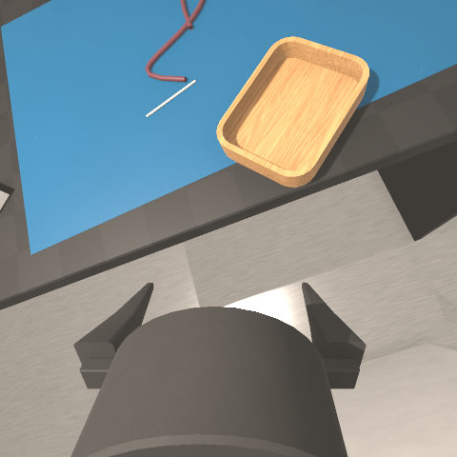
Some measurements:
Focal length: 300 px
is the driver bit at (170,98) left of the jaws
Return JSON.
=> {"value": true}
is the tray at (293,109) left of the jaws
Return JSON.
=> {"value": false}
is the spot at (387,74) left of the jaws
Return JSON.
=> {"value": false}
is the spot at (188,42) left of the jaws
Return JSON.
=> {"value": true}
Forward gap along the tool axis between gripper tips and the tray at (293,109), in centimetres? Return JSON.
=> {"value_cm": 24.3}
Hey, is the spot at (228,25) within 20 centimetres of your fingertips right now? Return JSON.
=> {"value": false}
